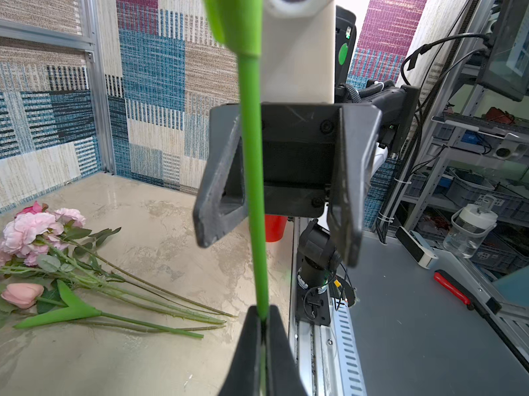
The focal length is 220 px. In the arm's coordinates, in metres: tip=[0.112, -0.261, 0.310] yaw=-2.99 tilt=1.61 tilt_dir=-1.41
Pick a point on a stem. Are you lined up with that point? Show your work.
Stem: pixel (114, 316)
Where the gripper would land, going straight down: below the image
Error right in the image ≈ -0.217 m
Error up in the image ≈ 0.195 m
Image right, in the arm's axes = (cos(yaw), sin(yaw)) = (cos(-2.99), sin(-2.99)) = (-0.989, -0.151)
Image up, in the arm's axes = (-sin(yaw), cos(yaw)) = (0.151, -0.989)
Move = error right · image right + error up · image up = -0.217 · (-0.989, -0.151) + 0.195 · (0.151, -0.989) = (0.244, -0.160) m
Target = tip + move = (0.112, -0.261) + (0.244, -0.160) = (0.356, -0.421) m
Distance to move = √(0.244² + (-0.160)²) = 0.292 m
Lined up (within 0.02 m)? 0.292 ≥ 0.02, so no
